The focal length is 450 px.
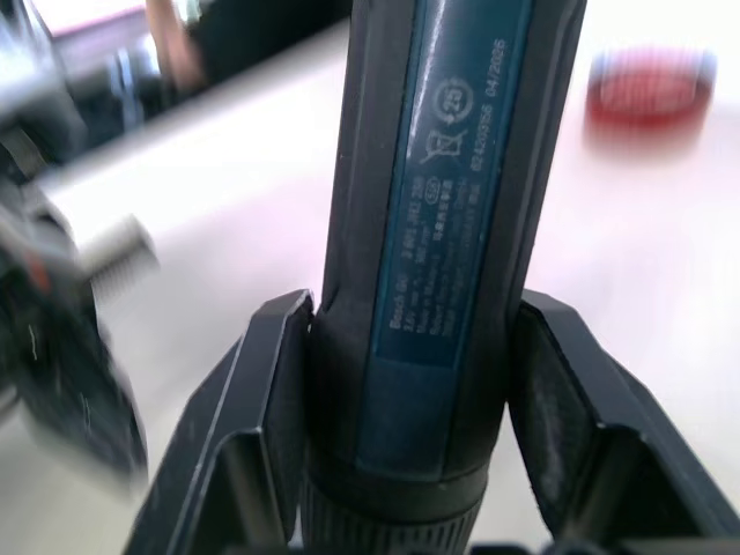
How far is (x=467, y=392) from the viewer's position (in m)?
0.074

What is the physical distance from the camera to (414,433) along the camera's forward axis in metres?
0.074

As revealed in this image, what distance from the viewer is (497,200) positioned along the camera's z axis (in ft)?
0.217

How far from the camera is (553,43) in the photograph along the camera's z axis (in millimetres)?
63

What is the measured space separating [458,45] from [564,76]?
17 mm

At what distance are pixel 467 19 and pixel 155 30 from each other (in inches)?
40.75

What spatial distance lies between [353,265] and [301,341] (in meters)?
0.018

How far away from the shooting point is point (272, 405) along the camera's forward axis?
0.060 meters

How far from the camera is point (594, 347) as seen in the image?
2.62 inches

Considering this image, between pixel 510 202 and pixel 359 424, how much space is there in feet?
0.141

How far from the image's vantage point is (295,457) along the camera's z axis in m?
0.071

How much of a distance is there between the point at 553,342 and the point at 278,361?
0.041m

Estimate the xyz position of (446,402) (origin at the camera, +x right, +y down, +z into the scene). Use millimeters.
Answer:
(12, 20, 73)

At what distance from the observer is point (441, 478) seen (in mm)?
77

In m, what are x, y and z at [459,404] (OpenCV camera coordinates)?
(0.015, 0.021, 0.074)

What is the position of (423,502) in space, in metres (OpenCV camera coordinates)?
(0.009, 0.039, 0.078)

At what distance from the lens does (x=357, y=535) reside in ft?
0.261

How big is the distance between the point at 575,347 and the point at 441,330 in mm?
20
